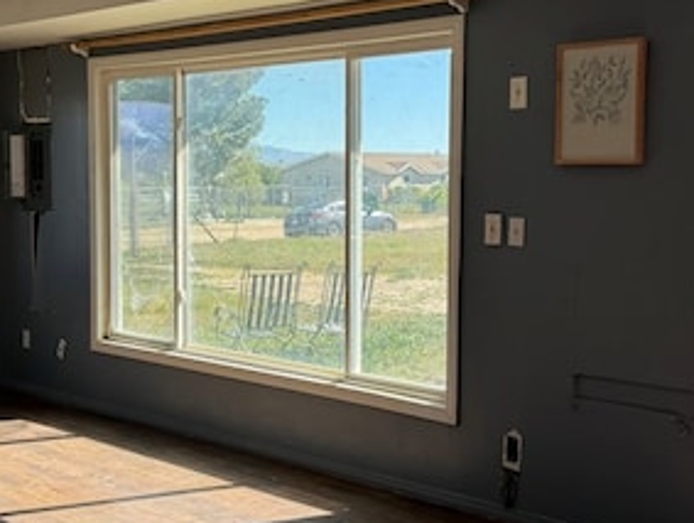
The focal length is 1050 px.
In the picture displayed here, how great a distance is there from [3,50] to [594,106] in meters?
4.15

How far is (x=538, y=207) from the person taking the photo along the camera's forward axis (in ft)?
13.3

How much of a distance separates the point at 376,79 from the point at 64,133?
2348 millimetres

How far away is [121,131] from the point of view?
5998mm

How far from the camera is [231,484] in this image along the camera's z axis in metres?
4.70

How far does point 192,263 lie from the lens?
5694mm

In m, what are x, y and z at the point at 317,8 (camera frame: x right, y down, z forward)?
(-0.13, -1.12, 4.65)

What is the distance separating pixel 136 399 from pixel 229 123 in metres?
1.67

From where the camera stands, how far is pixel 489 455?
14.0 feet

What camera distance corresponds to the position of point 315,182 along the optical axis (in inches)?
197

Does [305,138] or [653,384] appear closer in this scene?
[653,384]

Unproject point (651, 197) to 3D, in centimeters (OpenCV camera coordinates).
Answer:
(108, -23, 373)

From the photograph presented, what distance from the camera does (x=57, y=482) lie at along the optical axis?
4.73 metres

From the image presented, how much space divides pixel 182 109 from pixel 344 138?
3.88 feet

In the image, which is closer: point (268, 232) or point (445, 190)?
point (445, 190)

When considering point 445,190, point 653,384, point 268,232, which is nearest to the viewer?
point 653,384

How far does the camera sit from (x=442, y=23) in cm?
432

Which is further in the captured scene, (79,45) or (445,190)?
(79,45)

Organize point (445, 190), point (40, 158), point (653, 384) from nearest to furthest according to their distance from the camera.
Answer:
point (653, 384) < point (445, 190) < point (40, 158)

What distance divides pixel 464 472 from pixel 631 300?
1.07m

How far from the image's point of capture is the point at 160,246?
5.84m

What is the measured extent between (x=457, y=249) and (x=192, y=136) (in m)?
1.90

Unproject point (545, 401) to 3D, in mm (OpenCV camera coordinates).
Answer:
(774, 544, 4085)
